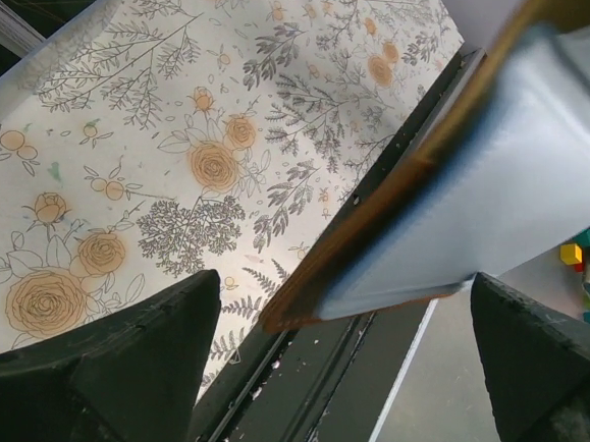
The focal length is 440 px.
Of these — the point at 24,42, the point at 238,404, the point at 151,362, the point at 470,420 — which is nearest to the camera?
the point at 151,362

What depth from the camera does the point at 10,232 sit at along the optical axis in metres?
0.269

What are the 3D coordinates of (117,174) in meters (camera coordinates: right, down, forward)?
(-0.118, -0.031, 0.311)

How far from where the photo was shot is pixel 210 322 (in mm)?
143

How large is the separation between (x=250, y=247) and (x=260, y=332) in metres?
0.067

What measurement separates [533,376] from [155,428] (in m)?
0.087

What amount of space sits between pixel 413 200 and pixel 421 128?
460 millimetres

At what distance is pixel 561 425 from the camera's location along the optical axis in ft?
0.255

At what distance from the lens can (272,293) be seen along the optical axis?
361mm

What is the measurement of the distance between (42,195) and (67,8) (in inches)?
4.35

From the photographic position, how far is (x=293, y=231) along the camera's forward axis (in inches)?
15.21

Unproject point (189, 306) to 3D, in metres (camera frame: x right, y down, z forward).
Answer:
(-0.029, 0.023, 0.124)

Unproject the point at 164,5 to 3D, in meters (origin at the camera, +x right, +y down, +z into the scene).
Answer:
(-0.101, -0.170, 0.360)

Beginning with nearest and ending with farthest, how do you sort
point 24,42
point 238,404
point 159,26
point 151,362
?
point 151,362
point 24,42
point 238,404
point 159,26

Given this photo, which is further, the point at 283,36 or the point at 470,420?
the point at 470,420

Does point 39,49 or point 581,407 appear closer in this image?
point 581,407

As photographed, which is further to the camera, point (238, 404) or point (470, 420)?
point (470, 420)

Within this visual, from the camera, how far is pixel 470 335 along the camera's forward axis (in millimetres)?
503

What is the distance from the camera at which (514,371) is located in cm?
10.2

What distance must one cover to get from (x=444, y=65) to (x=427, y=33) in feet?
0.166

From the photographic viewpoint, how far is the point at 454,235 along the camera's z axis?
0.116m

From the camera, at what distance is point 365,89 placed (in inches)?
19.13

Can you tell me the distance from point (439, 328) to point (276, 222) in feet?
0.760
